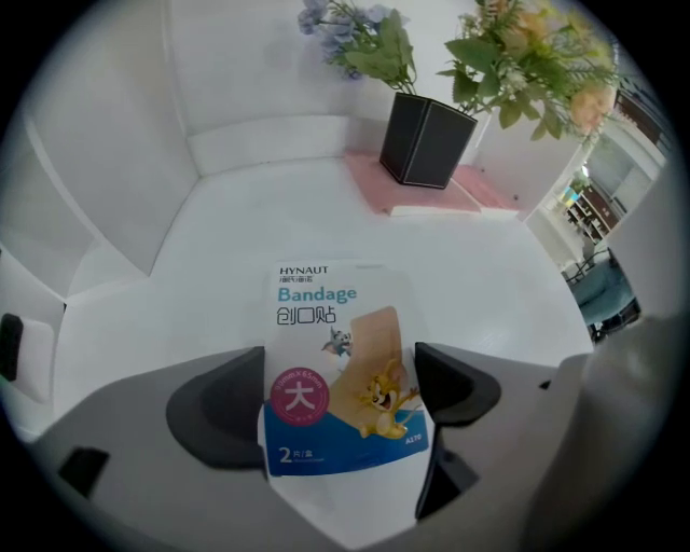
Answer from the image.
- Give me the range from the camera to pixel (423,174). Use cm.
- 19.7 centimetres
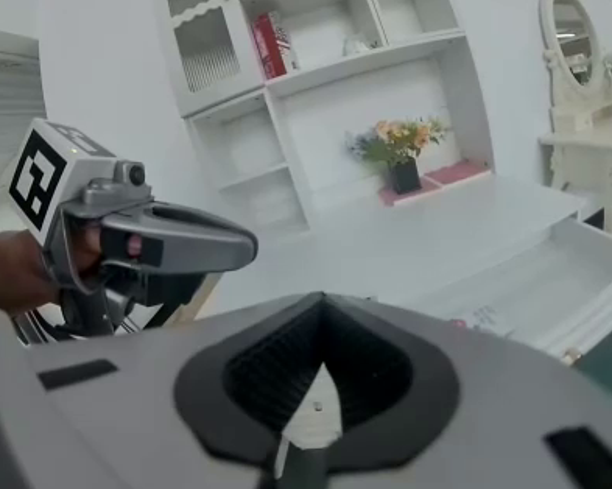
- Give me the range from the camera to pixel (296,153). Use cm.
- 89.7 centimetres
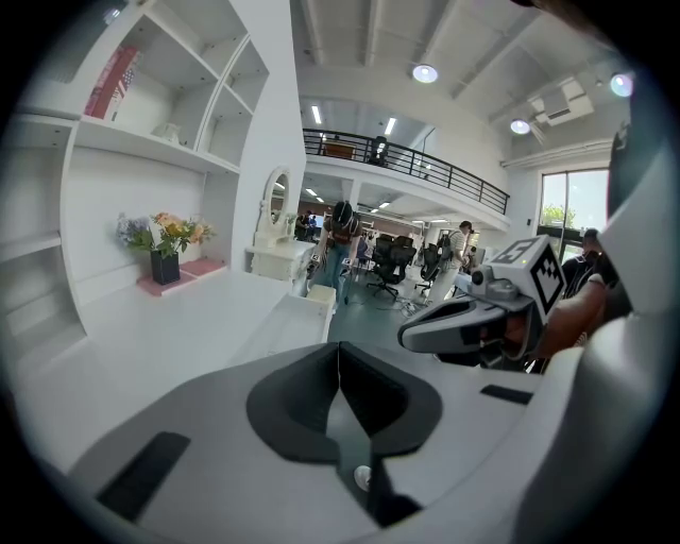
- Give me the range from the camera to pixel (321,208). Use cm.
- 551.1 centimetres
